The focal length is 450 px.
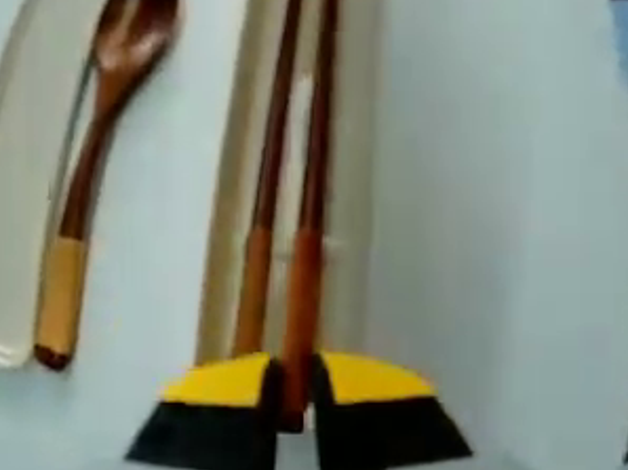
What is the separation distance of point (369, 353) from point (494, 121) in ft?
0.331

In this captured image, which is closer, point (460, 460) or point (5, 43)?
point (460, 460)

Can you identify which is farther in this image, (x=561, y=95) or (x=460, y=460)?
(x=561, y=95)

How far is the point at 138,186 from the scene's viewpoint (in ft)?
0.528

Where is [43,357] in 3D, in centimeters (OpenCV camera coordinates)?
(-10.5, 5.3, 14.7)

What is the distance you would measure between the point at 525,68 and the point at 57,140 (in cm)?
20.5

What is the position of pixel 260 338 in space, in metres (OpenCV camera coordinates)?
(-0.018, 0.036, 0.149)

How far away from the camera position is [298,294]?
12.6 cm

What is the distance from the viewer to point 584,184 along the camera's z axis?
159 millimetres

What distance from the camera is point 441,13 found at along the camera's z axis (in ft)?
0.554

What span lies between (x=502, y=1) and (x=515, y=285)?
127 millimetres

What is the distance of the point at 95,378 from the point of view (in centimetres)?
15.2

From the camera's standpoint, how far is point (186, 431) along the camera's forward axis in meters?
0.074

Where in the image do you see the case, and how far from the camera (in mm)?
[352,146], 162 mm

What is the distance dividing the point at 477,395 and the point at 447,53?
0.445ft

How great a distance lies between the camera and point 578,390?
5.84 inches

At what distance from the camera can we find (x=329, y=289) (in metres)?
0.155

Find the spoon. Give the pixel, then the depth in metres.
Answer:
(102, 138), 0.159 metres
